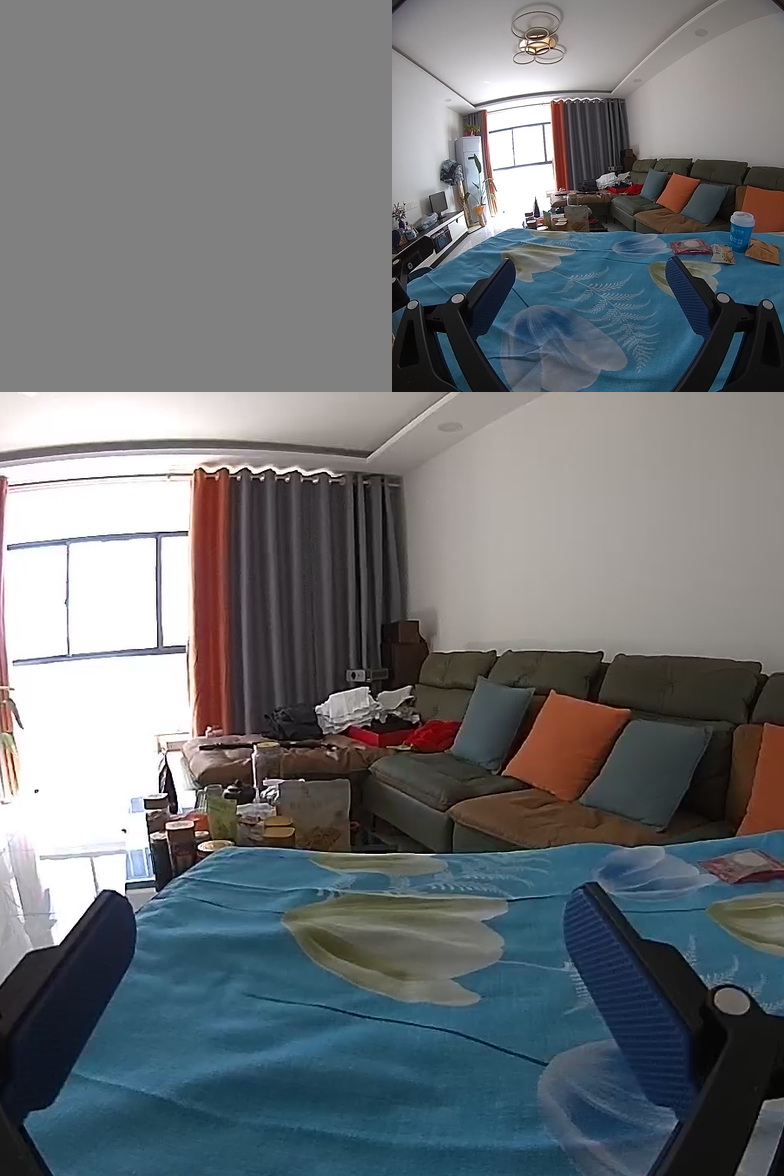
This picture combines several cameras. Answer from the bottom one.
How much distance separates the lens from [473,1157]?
17.6cm

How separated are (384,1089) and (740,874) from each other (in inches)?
14.57

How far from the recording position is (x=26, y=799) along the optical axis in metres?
3.021

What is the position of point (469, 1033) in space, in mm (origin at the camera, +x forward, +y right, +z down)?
(258, 43, 131)

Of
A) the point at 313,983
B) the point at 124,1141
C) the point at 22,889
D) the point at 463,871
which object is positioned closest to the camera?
the point at 124,1141

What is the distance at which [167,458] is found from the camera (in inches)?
110.72

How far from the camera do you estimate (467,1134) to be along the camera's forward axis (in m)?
0.189

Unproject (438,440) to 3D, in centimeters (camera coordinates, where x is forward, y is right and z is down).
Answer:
(296.3, 34.2, -221.9)

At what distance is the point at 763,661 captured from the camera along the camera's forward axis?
1.485 metres

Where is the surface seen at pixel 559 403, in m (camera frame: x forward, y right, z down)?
(2.116, 0.902, -1.898)

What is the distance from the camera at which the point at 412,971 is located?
31.6cm

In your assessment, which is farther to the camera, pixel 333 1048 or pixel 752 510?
pixel 752 510

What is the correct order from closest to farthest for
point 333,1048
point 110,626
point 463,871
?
point 333,1048
point 463,871
point 110,626

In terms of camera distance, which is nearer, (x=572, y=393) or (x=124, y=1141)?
(x=124, y=1141)

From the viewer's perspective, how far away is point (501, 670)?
8.354 feet

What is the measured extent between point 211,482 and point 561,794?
308.8 centimetres

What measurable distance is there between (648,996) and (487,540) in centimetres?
320.1

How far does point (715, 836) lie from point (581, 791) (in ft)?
1.810

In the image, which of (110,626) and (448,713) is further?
(110,626)

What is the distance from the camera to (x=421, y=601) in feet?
11.941

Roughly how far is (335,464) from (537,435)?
1628mm

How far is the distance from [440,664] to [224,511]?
6.061 feet

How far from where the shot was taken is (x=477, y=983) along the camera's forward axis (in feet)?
0.995
